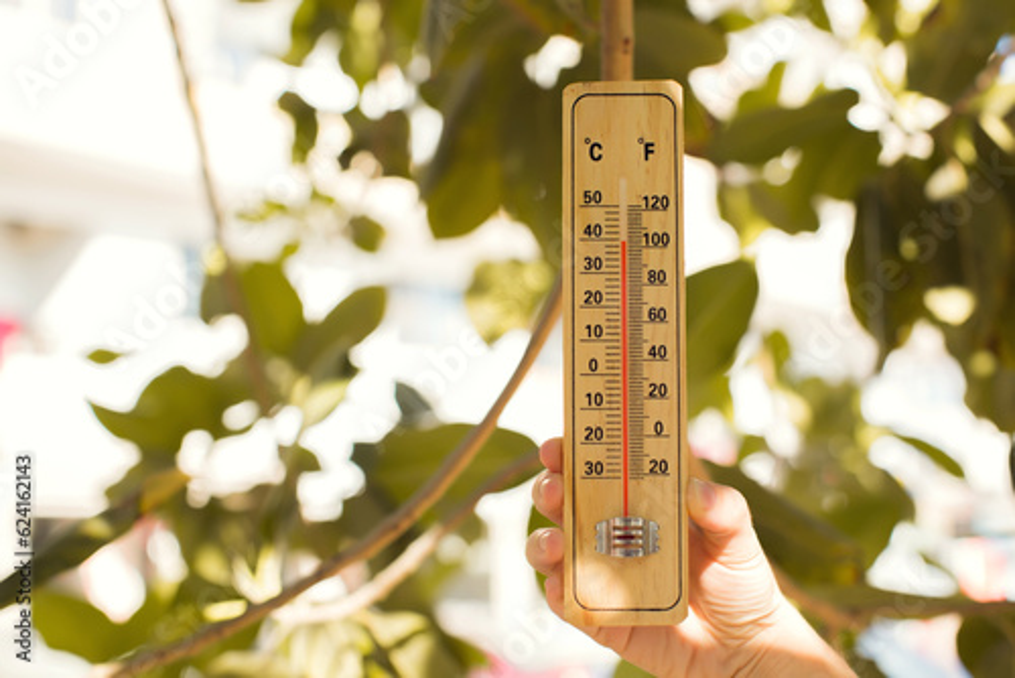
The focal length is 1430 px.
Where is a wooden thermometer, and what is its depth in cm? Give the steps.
Position in the image: (622, 354)
Edge pixels: (622, 82), (626, 622)
Size in pixels = sqrt((626 - 622)^2 + (622 - 82)^2) = 540 px
Real size ≈ 20.0 cm
Depth = focal length * real size / size in pixels = 1430 * 20.0 / 540 = 53.0 cm
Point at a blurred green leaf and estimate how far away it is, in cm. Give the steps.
Position in the image: (429, 453)
Edge pixels: (362, 467), (534, 447)
Size in pixels = sqrt((534 - 362)^2 + (467 - 447)^2) = 173 px
Real size ≈ 9.0 cm
Depth = focal length * real size / size in pixels = 1430 * 9.0 / 173 = 74.4 cm
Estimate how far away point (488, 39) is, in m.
0.733
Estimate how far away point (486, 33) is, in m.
0.728
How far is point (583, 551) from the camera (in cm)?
52.0
